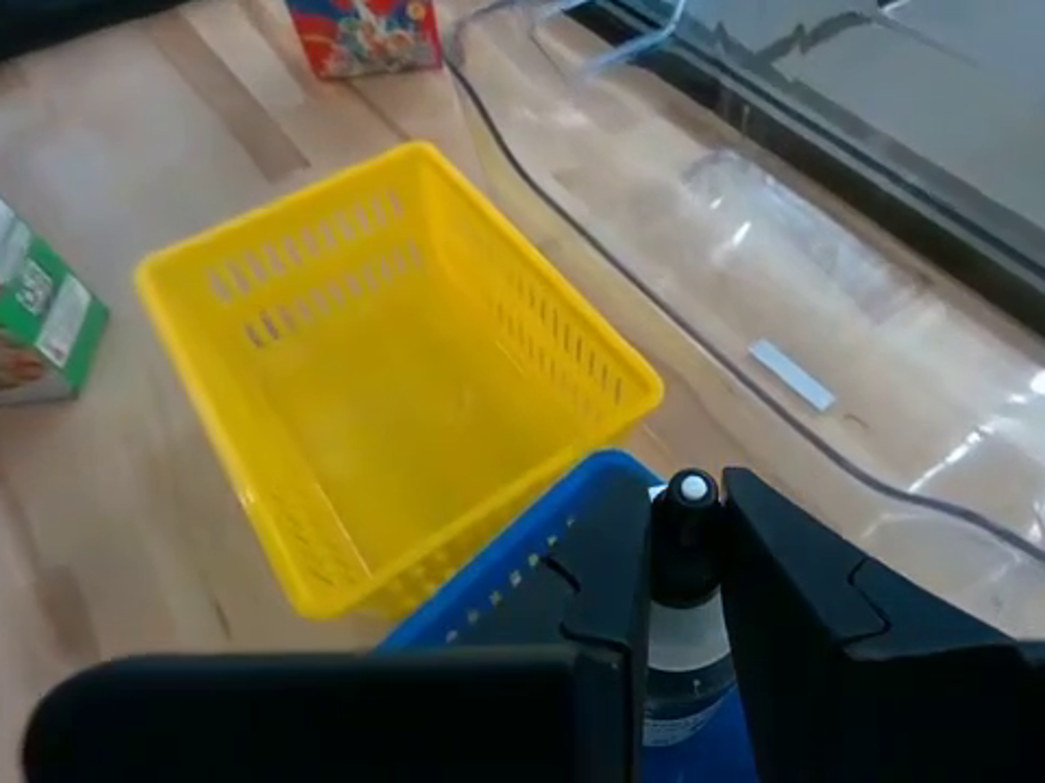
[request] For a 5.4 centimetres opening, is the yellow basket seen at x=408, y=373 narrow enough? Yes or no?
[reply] No.
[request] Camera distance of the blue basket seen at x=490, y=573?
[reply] Around 18 centimetres.
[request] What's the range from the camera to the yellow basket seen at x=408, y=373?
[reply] Around 28 centimetres.
